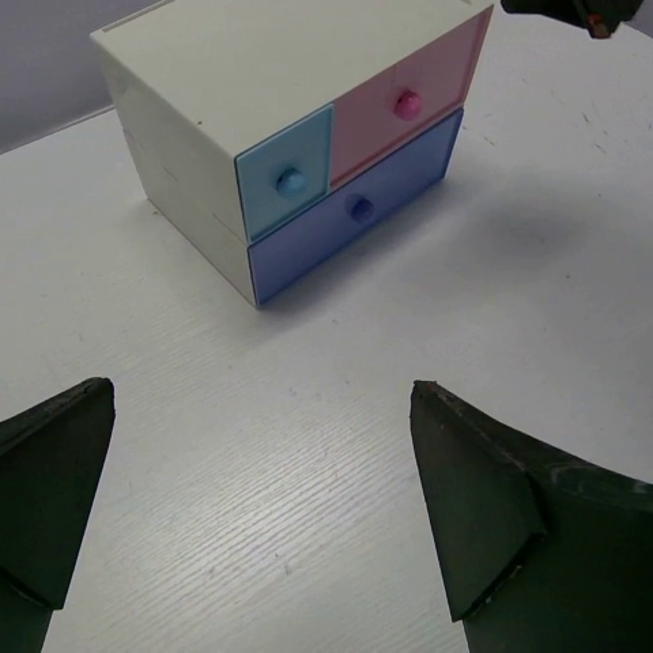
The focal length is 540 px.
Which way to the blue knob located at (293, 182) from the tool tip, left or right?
right
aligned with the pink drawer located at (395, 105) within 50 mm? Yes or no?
no
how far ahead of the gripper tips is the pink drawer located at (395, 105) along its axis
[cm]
27.3
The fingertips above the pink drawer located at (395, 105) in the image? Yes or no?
no
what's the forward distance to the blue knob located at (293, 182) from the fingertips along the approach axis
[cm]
20.6
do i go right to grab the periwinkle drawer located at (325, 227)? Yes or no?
yes
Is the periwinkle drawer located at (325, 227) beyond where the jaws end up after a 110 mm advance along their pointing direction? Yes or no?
yes
